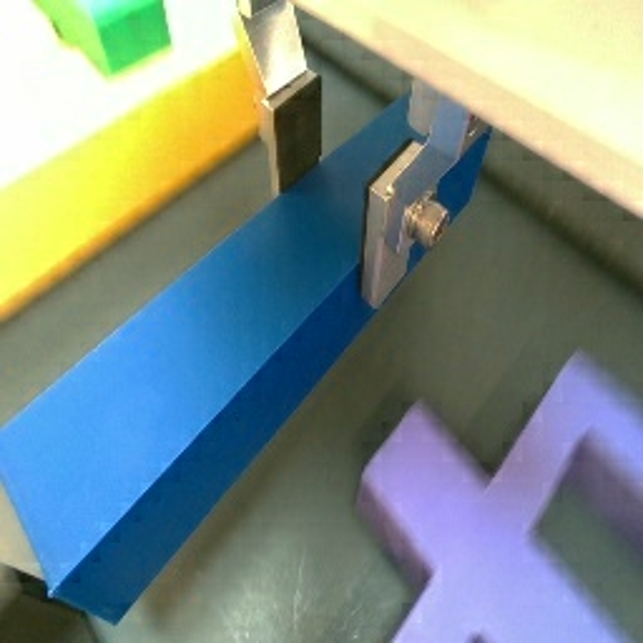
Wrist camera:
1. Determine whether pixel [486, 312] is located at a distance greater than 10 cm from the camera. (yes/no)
Yes.
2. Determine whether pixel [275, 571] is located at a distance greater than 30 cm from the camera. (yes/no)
No.
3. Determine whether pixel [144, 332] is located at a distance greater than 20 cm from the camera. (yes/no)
No.
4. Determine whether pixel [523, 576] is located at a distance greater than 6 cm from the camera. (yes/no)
Yes.
